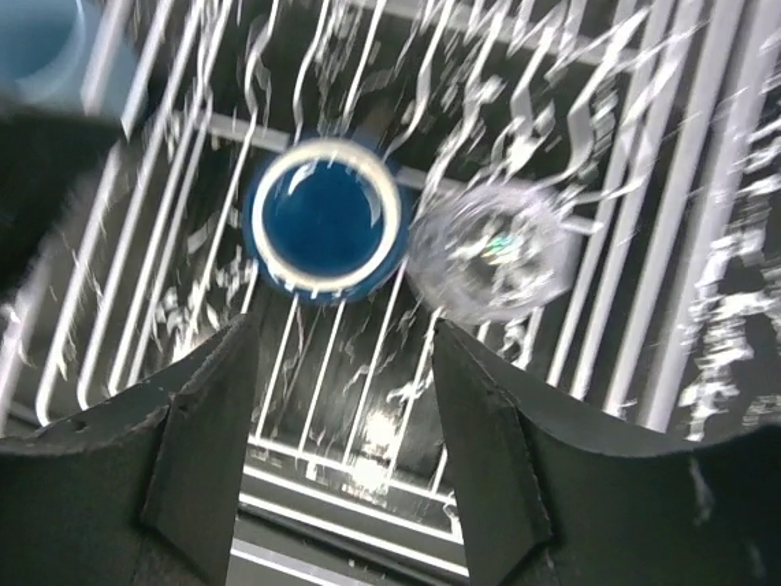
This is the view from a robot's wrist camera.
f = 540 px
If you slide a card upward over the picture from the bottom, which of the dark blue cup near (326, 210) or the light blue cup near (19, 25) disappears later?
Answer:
the light blue cup
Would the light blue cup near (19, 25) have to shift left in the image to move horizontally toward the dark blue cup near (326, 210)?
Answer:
no
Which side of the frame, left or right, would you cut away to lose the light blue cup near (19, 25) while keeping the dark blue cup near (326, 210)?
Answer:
left
